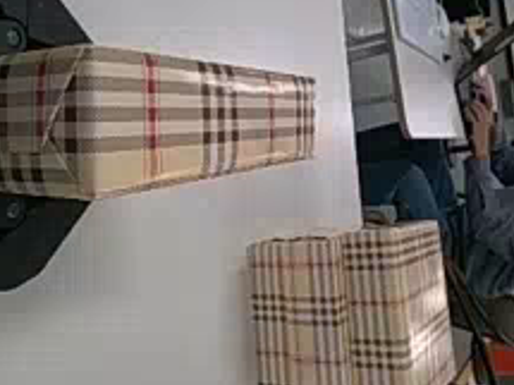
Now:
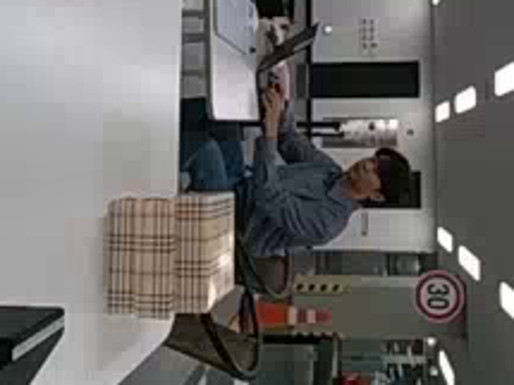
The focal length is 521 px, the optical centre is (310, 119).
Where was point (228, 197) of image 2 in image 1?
[428, 229]
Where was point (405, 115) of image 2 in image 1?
out of view
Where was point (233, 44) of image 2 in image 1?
[422, 50]
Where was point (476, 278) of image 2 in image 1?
out of view
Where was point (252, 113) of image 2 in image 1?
[456, 130]
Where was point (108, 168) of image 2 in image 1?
[243, 196]
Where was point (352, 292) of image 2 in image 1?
out of view
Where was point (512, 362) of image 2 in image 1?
out of view
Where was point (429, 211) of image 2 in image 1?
out of view
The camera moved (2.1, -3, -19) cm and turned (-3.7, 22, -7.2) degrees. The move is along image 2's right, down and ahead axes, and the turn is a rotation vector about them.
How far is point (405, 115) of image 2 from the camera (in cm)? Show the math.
Same point in image 1: out of view, so can't triangulate
Depth: about 806.2 cm
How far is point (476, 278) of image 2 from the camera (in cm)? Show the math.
Same point in image 1: out of view, so can't triangulate
Depth: about 628.7 cm
